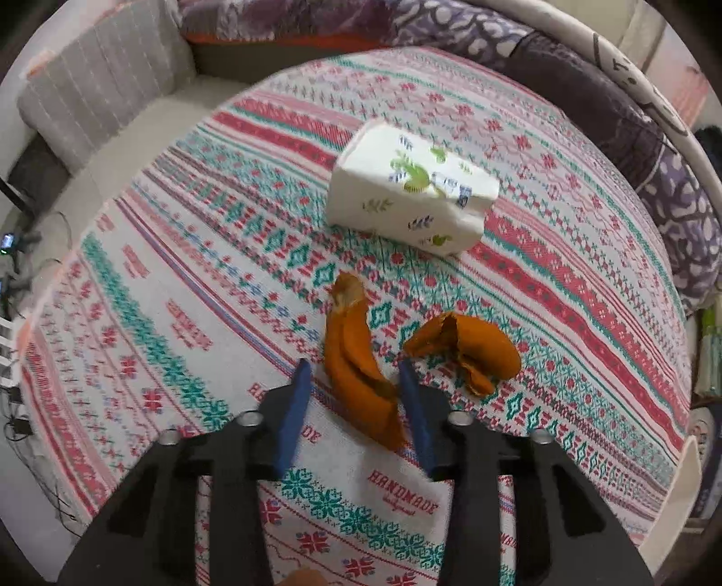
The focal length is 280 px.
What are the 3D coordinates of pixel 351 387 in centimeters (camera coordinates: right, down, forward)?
(-0.2, 3.7, 11.2)

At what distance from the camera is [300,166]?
0.554 ft

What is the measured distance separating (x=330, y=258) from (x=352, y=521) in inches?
5.38

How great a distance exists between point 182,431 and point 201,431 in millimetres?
12

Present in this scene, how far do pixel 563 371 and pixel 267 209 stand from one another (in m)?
0.204

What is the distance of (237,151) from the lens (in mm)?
176

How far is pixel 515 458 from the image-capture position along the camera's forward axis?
63mm

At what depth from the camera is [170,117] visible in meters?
0.624

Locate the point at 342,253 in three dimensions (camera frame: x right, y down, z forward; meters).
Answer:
(-0.007, -0.025, 0.147)

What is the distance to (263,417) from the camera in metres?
0.078

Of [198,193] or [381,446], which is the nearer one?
[381,446]

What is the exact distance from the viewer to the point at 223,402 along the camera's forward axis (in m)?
0.119

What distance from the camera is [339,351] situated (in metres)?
0.120

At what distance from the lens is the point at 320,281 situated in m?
0.142

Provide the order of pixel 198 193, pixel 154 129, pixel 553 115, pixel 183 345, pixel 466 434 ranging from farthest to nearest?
pixel 154 129
pixel 553 115
pixel 198 193
pixel 183 345
pixel 466 434

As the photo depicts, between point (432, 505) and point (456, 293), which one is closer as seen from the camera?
point (432, 505)

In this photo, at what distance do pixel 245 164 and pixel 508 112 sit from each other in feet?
0.837

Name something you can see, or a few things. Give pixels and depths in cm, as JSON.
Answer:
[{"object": "soft white tissue pack", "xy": [411, 194], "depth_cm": 12.0}, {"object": "long orange peel strip", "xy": [357, 361], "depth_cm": 11.5}, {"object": "woven patterned tablecloth", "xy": [181, 316], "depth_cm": 13.2}]
